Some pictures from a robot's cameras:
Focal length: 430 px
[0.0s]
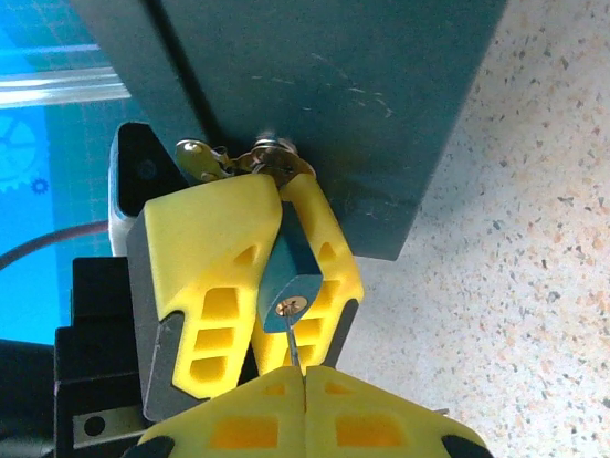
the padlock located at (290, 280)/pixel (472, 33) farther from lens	The padlock located at (290, 280)
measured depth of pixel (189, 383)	11.3 cm
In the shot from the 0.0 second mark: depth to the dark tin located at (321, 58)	8.2 cm
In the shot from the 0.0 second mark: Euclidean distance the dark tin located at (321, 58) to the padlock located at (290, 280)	4.6 cm
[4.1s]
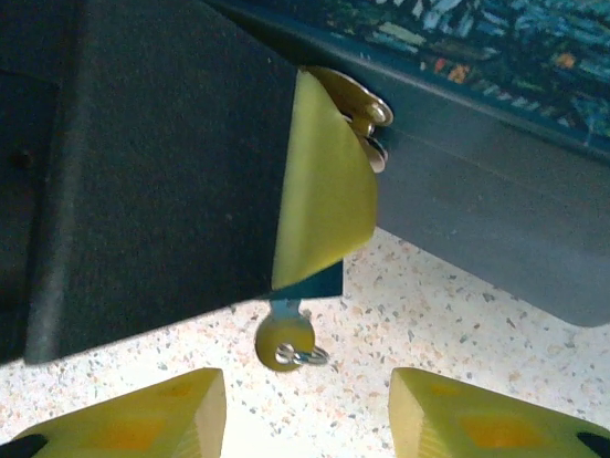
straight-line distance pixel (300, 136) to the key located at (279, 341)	4.9 cm
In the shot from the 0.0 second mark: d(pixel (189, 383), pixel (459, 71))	9.7 cm
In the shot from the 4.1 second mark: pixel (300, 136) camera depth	7.0 cm
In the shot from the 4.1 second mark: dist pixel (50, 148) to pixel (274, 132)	3.3 cm
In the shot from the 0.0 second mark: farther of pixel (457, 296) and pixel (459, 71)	Pixel (457, 296)
